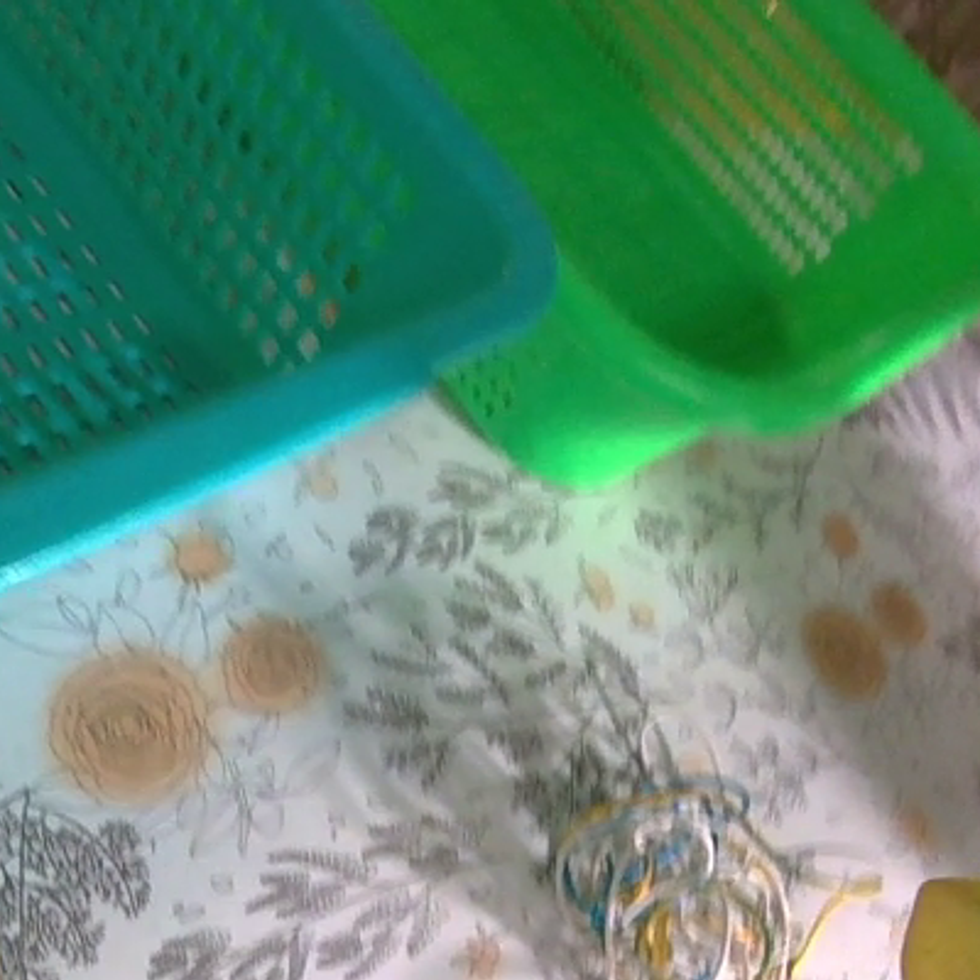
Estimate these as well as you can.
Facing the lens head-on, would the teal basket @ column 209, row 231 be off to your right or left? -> Right
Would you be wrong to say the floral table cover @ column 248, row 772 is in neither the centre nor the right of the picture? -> No
